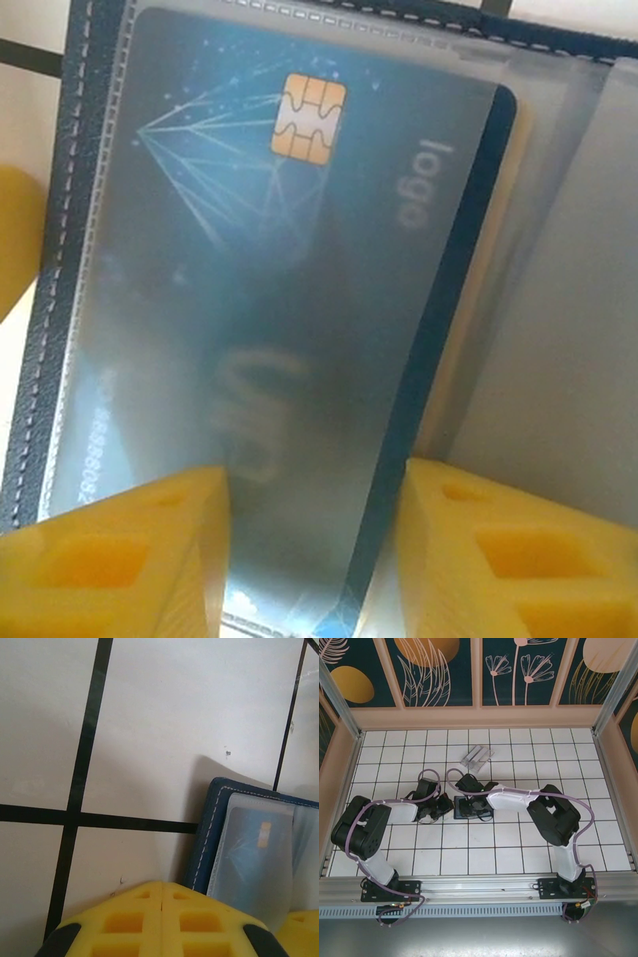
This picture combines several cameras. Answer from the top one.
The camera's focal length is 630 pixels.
How far is the dark blue card seen at (265, 307) from me, looking through this camera?
~90 mm.

How far must I translate sideways so my jaws align with the dark blue card seen at (265, 307)?
Left 6 mm.

End effector frame, image vertical: up or down toward the dark blue card seen at (265, 307)?
Up.

